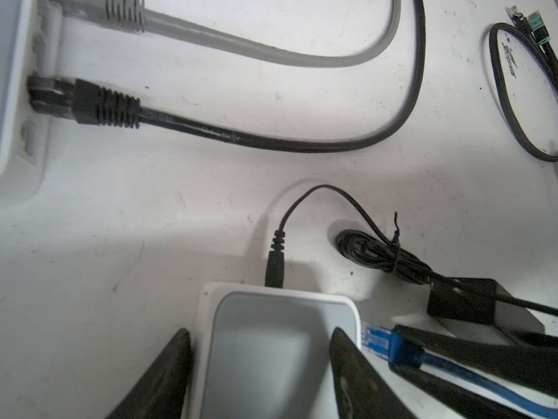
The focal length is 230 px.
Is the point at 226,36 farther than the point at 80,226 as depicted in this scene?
Yes

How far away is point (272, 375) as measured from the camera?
0.086 m

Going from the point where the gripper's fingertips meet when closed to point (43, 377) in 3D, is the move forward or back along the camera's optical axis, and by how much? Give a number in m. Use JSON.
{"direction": "back", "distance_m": 0.021}

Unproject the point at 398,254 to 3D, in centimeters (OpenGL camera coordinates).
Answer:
(6.7, -2.4, -14.1)

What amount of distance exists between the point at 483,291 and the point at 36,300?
206 mm

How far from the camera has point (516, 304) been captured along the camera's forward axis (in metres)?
0.134

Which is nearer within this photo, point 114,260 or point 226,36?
point 114,260

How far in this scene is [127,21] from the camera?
9.5 centimetres

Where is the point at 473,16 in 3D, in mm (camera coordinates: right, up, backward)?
(236, 220, -303)

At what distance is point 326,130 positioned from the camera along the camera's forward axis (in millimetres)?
152

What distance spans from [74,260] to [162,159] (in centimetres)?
5.0

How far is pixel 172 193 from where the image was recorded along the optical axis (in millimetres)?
101

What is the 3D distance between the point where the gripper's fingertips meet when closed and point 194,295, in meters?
0.031

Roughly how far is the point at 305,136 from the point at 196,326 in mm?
111

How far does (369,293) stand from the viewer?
14.4 cm

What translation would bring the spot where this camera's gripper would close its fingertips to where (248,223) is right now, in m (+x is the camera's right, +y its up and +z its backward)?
(-0.007, 0.043, -0.021)

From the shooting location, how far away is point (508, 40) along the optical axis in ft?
1.110

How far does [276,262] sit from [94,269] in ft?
0.237

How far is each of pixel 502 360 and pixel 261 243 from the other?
10.2cm

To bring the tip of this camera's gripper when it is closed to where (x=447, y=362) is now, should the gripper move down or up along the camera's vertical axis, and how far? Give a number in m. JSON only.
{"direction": "down", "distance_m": 0.018}

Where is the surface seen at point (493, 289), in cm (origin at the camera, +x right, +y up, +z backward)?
(11.6, -4.1, -14.0)

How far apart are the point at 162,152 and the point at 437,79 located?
0.253 m

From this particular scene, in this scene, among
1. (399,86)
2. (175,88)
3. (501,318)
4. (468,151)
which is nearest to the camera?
(175,88)

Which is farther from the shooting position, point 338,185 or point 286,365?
point 338,185

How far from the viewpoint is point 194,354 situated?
0.086 m

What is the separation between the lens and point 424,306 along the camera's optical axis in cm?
16.3

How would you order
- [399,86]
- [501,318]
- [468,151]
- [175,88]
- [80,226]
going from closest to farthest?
[80,226], [175,88], [501,318], [399,86], [468,151]
